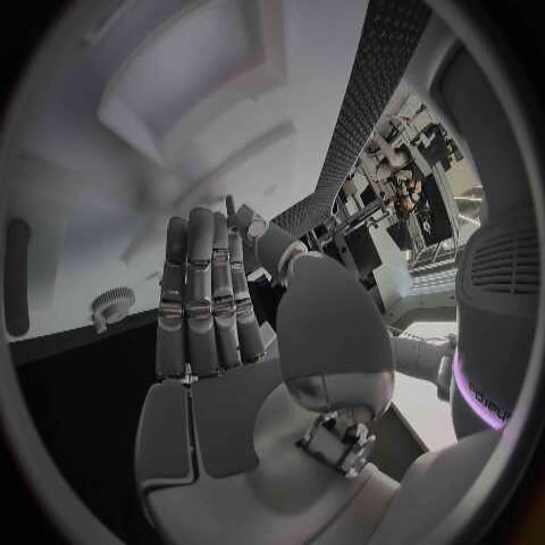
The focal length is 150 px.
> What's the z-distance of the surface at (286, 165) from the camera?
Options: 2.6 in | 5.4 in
5.4 in
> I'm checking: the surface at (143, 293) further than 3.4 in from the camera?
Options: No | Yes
Yes
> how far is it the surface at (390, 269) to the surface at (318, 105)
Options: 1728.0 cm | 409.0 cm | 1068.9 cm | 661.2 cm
409.0 cm
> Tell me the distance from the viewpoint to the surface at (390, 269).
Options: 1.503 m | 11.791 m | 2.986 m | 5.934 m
2.986 m
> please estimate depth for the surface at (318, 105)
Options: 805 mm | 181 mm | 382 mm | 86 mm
86 mm
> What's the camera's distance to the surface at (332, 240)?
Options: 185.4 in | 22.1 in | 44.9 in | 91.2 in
44.9 in
